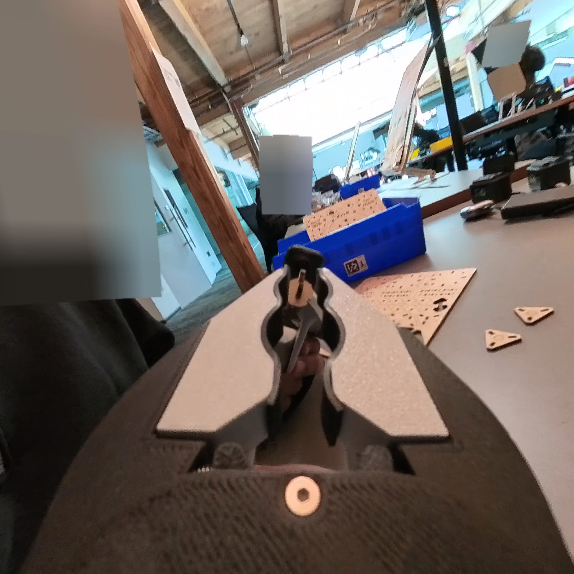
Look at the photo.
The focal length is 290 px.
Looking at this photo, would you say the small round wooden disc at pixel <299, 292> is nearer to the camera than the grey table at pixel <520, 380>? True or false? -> True
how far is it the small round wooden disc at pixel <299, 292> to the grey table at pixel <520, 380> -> 0.18 m
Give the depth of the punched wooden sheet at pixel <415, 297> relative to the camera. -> 0.38 m
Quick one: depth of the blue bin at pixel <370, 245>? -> 0.52 m
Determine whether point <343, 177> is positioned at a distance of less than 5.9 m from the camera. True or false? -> True
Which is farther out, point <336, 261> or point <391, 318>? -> Point <336, 261>
